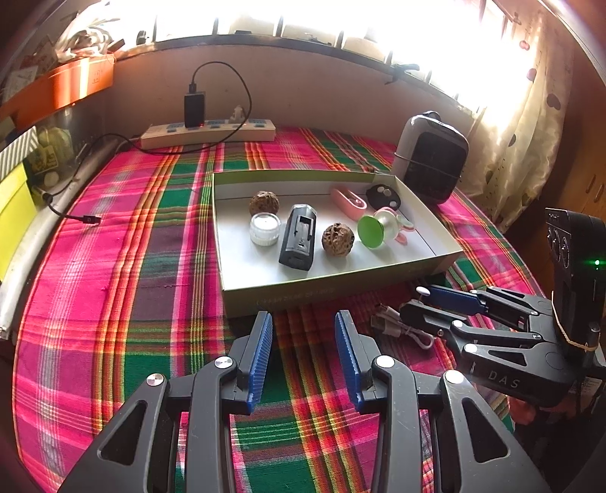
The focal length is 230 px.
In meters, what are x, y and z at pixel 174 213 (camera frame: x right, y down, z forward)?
(-0.136, -0.047, 0.218)

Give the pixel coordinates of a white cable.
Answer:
(401,328)

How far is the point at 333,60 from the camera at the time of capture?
0.385 metres

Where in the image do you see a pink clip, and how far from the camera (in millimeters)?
(348, 203), 255 millimeters

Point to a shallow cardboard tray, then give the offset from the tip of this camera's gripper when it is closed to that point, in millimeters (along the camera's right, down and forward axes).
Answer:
(322, 292), offset (14, -10, 36)

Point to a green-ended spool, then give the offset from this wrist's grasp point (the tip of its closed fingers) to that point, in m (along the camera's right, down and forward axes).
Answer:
(377, 226), offset (0.072, -0.064, 0.085)

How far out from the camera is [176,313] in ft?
0.490

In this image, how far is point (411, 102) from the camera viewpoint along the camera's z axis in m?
0.484

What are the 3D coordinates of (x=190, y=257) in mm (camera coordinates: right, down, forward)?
(-97, 0, 186)

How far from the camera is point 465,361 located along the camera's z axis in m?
0.094

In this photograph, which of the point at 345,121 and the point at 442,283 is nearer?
the point at 442,283

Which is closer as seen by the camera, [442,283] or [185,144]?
[442,283]

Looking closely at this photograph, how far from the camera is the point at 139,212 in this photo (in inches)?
8.20

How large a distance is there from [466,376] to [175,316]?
7.50 inches

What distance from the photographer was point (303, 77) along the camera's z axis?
40.8cm

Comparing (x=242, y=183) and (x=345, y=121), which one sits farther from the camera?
(x=345, y=121)

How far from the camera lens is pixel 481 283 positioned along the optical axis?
23.7cm

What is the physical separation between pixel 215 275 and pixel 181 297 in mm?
33

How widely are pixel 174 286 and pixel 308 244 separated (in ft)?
0.379

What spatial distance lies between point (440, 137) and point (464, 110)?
0.521 meters

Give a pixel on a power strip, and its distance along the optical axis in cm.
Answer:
[208,133], 34.5 cm

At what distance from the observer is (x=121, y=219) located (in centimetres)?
19.5

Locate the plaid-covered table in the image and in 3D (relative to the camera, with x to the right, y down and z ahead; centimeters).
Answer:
(113,247), at (-18.5, -1.1, 17.3)
